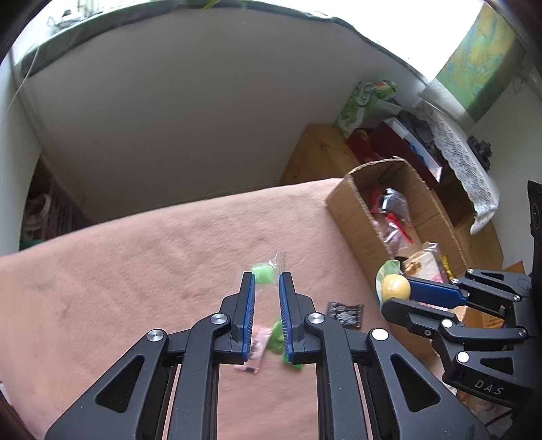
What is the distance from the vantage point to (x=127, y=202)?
74.5 centimetres

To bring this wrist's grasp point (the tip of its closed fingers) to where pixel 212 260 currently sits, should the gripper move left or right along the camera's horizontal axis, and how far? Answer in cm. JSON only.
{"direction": "left", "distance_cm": 5.4}

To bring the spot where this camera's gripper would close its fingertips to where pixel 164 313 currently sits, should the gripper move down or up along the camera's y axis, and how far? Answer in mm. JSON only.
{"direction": "down", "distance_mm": 49}

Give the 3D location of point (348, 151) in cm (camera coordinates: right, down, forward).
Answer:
(32.7, -29.5, 74.6)

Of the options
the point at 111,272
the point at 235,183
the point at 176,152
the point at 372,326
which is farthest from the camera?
the point at 235,183

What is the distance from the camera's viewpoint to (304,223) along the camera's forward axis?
0.246m

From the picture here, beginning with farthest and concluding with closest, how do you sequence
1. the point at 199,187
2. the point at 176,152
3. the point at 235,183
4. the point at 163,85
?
the point at 235,183 → the point at 199,187 → the point at 176,152 → the point at 163,85

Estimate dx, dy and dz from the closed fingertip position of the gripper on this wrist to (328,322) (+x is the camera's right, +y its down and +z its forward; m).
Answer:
(0.025, 0.004, -0.057)

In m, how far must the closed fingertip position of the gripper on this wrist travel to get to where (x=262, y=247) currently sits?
0.090

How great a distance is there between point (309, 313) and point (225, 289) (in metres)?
0.125

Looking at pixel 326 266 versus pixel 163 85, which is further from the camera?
pixel 163 85

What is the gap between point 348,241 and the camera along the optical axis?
24.4cm

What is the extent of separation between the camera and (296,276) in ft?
0.709

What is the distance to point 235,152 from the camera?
0.777m

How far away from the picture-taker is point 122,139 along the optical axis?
19.09 inches

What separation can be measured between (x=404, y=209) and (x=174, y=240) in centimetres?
31.2

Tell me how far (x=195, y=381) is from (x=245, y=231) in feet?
0.597

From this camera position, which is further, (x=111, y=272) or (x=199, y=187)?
(x=199, y=187)

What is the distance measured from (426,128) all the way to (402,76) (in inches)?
12.04

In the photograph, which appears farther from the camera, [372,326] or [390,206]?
[390,206]

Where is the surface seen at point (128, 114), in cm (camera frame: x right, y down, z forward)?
(-38.4, -30.7, 42.2)

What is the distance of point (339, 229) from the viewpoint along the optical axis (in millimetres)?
254

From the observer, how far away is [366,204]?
0.282 metres

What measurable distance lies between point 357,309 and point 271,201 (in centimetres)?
16.5

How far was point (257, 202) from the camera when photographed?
24.3 centimetres

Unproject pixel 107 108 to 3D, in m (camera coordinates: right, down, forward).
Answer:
(-0.424, -0.312, 0.367)

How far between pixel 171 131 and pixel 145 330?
0.593 meters
